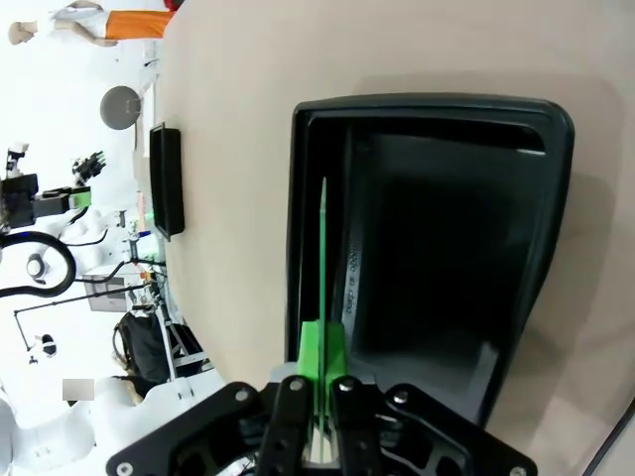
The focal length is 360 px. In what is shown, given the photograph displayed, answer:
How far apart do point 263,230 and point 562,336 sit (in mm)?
243

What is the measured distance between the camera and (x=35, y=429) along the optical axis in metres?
0.51

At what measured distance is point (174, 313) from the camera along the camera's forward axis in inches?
70.86

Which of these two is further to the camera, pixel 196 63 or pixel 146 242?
pixel 146 242

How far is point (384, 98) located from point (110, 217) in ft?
8.61

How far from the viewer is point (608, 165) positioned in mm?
85

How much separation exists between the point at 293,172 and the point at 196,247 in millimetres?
358

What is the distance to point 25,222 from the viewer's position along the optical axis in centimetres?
45.0

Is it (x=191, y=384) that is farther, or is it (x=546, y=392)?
(x=191, y=384)

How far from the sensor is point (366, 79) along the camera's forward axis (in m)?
0.17

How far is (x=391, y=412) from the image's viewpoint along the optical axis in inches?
3.75

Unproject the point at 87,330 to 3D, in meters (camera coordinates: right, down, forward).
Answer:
(-1.985, 0.720, 2.568)

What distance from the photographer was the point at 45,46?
80.25 inches

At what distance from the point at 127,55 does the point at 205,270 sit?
3126 mm

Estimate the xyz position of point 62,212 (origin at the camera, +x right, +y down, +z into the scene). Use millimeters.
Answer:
(-408, -56, 463)

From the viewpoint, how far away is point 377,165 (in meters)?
0.18

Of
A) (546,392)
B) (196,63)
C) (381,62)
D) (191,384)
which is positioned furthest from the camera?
(191,384)

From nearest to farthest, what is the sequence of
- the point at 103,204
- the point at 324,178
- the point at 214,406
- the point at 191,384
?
the point at 214,406
the point at 324,178
the point at 191,384
the point at 103,204

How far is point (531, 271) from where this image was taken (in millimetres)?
91

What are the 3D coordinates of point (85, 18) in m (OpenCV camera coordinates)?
(-1.548, -1.538, 1.640)

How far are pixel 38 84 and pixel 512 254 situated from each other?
11.391 feet

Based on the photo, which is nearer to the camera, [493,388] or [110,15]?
[493,388]

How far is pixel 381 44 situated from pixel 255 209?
7.45 inches
